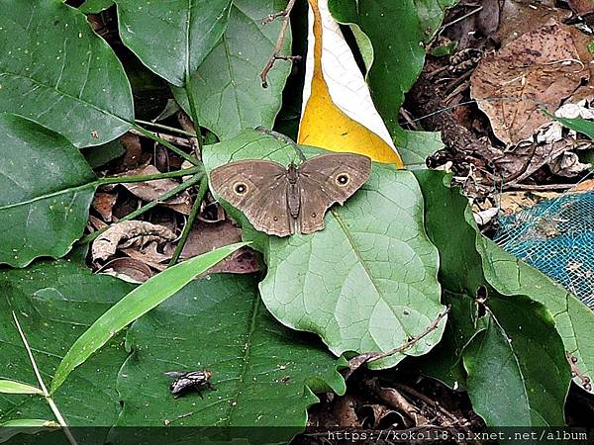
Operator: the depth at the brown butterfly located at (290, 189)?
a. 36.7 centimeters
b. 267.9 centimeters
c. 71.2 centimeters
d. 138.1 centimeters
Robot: a
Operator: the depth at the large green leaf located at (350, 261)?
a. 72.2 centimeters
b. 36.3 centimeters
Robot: b
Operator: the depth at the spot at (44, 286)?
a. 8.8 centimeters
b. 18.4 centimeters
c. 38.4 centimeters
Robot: c
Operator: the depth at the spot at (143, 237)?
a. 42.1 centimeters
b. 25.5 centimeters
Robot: a
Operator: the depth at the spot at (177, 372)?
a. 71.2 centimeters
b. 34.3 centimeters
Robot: b
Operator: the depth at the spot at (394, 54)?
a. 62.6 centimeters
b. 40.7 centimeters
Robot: b
